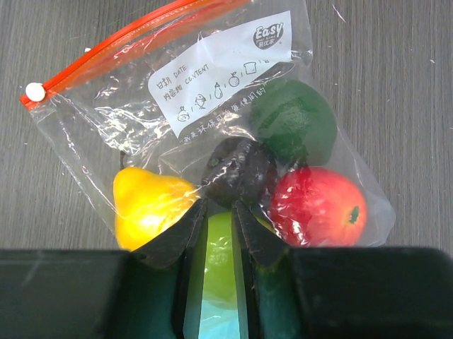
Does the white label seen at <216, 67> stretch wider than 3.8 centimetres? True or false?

true

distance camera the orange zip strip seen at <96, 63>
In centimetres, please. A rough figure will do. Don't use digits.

twenty-two centimetres

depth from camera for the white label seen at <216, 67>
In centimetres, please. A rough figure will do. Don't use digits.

twenty-three centimetres

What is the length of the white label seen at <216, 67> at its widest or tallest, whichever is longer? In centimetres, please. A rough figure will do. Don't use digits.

thirteen centimetres

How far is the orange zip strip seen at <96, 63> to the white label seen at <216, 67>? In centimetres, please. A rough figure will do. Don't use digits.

ten centimetres

